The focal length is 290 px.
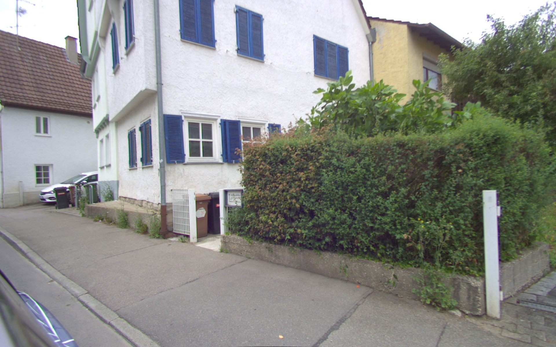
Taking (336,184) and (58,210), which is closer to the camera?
(336,184)

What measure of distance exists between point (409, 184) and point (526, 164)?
1.12 metres

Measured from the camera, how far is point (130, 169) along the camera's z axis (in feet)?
27.8

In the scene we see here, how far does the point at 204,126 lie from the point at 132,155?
8.99 feet

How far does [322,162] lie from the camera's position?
3.62 m

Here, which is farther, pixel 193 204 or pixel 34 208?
pixel 34 208

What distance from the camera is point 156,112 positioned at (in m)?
6.34

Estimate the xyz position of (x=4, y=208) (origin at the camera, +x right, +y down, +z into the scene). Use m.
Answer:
(-13.03, 1.70, 13.97)

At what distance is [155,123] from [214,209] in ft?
7.41

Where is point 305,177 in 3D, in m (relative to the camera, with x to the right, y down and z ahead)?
(0.42, 0.07, 3.82)

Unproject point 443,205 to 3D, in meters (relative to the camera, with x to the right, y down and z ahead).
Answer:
(1.69, 0.32, 2.87)

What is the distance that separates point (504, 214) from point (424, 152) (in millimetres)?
854

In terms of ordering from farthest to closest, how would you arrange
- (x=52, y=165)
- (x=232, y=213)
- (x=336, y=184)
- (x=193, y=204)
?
(x=52, y=165) > (x=232, y=213) > (x=193, y=204) > (x=336, y=184)

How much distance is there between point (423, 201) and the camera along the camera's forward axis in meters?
3.16

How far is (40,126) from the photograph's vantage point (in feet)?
57.4

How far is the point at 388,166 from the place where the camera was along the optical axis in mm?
3144

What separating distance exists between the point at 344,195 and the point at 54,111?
17985 mm

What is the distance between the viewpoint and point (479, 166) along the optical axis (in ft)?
8.90

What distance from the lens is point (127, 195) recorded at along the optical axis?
8825 millimetres

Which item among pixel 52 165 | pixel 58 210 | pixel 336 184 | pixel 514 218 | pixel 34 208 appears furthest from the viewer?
pixel 52 165

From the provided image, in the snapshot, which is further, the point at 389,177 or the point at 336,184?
the point at 336,184

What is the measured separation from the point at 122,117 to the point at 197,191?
175 inches

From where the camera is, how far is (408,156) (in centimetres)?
308
